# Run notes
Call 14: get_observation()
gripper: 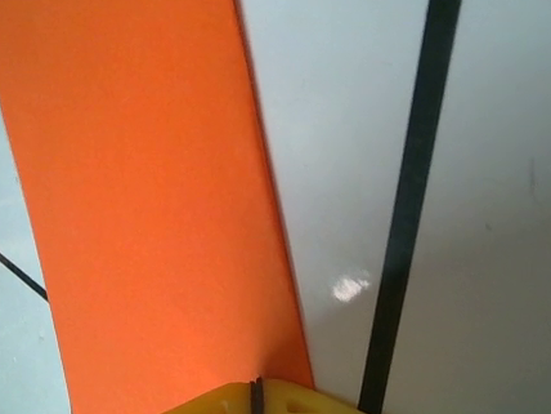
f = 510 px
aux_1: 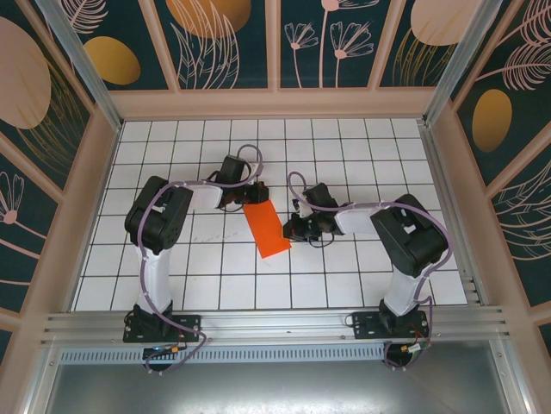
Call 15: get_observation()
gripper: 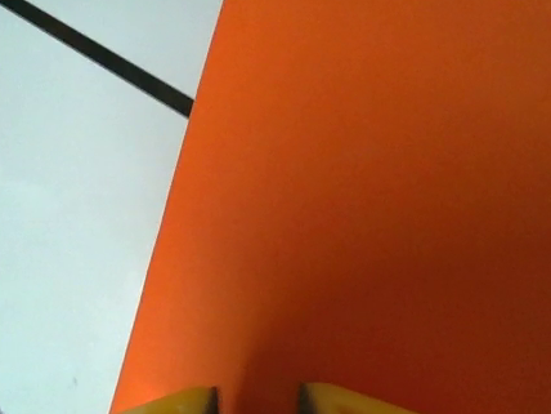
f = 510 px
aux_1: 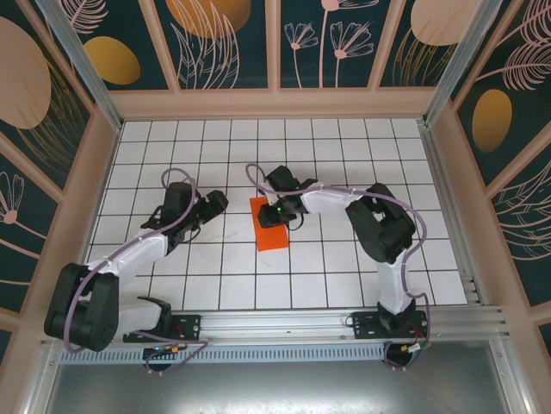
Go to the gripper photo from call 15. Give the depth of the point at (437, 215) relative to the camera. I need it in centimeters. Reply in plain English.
Roughly 8.2 cm.
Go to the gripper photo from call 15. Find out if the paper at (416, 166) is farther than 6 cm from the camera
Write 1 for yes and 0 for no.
1
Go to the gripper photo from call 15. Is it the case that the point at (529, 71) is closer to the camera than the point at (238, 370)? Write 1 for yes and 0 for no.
1
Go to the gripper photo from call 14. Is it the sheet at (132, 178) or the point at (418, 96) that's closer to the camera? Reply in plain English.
The point at (418, 96) is in front.
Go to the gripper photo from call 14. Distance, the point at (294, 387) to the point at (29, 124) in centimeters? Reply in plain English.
About 10.1 cm.
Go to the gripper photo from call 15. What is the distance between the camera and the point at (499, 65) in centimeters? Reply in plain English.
It's about 7.8 cm away.
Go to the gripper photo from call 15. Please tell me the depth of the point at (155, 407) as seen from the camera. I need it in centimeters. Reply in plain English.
About 7.8 cm.
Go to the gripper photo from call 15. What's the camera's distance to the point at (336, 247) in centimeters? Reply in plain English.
About 8.9 cm from the camera.
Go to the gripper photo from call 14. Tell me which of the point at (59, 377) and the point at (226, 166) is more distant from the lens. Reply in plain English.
The point at (59, 377), it's more distant.
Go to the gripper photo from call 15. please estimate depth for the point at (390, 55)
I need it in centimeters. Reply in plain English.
Depth: 8.3 cm.
